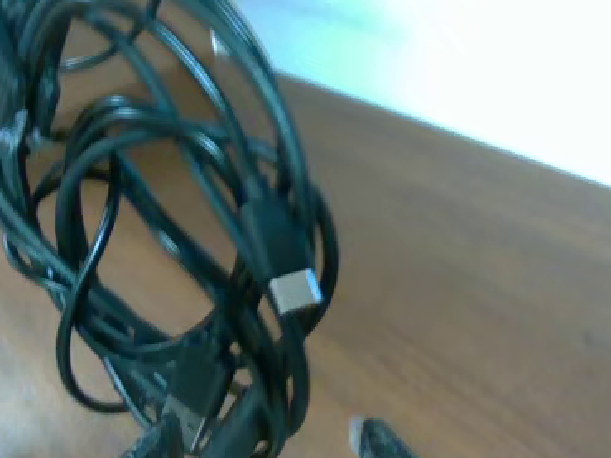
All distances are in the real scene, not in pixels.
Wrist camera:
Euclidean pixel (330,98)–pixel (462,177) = 31.3 centimetres
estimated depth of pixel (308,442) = 43.8 centimetres
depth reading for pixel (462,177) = 73.4 centimetres
